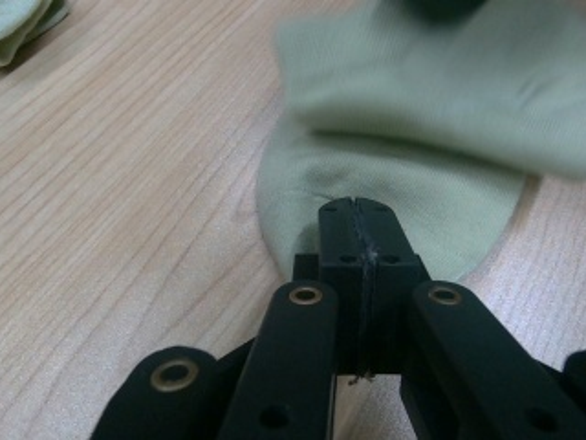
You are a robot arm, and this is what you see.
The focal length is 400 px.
Question: What distance is the spot at <88, 222> from the camera at? Use millimetres. Answer in JSON.
Answer: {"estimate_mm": 122}

Question: Which of the sock @ <438, 101> and the spot at <277, 358> is the camera farther from? Answer in JSON.
Answer: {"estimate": "sock @ <438, 101>"}

Question: Tell me the distance from the viewpoint to the spot at <510, 121>. Use millimetres. Answer in JSON.
Answer: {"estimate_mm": 112}

Question: Is the spot at <123, 198> set back farther from the camera than the spot at <319, 279>? Answer in JSON.
Answer: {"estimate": true}

Question: Say how far the spot at <319, 279> is from the sock @ <438, 101>. Use millimetres. Answer in JSON.
Answer: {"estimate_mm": 68}

Question: how far away is the spot at <63, 57> from the camera in this shot
Use millimetres. Answer in JSON.
Answer: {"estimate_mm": 156}

Question: What's the camera's distance to the spot at <306, 140>? Use millimetres. Answer in JSON.
Answer: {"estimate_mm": 115}

Question: In the actual world, the spot at <277, 358> is how far from the spot at <510, 121>? Use millimetres. Answer in JSON.
Answer: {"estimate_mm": 99}

